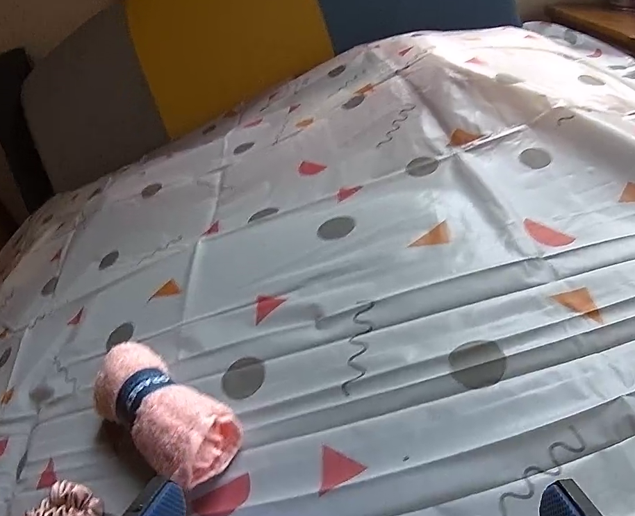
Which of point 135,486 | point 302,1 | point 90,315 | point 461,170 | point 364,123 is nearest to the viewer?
point 135,486

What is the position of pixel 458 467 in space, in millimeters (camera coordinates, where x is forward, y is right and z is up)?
(168, 63, -93)

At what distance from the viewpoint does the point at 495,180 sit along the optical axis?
1.043 ft

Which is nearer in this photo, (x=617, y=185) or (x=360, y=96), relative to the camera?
(x=617, y=185)

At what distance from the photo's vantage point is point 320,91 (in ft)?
2.000

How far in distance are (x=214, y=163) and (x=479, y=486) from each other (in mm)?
510

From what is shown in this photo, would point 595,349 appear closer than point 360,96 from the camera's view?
Yes

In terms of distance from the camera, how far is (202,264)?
366 mm

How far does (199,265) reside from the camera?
1.199 ft

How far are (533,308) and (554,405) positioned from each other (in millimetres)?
64

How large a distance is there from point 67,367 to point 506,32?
0.682 metres

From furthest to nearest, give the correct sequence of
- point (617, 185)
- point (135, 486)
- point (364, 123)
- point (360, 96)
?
point (360, 96)
point (364, 123)
point (617, 185)
point (135, 486)

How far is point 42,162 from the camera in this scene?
2.998ft

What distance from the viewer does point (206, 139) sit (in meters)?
0.737

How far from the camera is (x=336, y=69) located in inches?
25.12

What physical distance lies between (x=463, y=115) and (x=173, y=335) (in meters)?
0.325

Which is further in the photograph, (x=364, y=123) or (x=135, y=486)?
(x=364, y=123)

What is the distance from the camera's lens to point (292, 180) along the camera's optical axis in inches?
17.05

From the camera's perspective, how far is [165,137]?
0.866m

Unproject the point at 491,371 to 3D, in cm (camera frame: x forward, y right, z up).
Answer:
(19.9, 8.9, -5.6)

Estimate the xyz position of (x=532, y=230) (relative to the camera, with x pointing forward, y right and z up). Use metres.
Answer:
(0.267, 0.145, 0.025)

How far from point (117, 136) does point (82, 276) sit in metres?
0.537

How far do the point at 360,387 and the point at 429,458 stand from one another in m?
0.056
